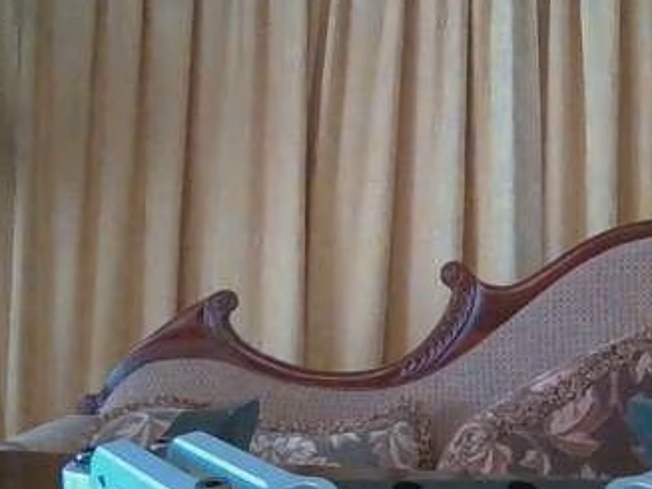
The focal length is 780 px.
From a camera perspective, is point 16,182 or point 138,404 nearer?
point 138,404

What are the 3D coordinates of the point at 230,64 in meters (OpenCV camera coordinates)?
(-0.297, -0.567, 2.500)

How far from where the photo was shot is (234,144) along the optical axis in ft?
8.169

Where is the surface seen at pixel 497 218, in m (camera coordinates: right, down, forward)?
(0.506, -0.077, 2.267)

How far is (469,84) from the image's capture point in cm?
232.4

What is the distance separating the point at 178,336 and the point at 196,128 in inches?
32.94

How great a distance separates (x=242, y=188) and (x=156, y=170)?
28.0 centimetres

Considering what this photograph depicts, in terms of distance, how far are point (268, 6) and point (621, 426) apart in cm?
167.8

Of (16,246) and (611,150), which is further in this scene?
(16,246)

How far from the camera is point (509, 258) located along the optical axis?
224.9 cm

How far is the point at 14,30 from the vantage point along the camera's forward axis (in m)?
2.622

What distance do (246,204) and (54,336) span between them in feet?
2.455

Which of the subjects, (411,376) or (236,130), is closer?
(411,376)

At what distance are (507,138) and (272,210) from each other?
2.457 ft

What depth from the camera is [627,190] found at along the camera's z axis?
226.1 centimetres

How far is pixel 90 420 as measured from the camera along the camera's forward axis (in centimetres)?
189.6

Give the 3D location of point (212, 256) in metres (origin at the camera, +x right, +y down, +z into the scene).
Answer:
(-0.350, 0.037, 2.500)

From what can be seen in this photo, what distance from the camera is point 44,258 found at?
2590 millimetres

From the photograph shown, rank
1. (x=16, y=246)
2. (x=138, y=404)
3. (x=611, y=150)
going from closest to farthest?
(x=138, y=404) → (x=611, y=150) → (x=16, y=246)

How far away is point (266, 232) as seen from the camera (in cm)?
245.1

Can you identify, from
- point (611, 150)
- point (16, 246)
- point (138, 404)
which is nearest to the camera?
point (138, 404)

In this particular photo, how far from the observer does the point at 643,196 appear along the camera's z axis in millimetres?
2261

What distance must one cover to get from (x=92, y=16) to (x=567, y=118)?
153.7 cm
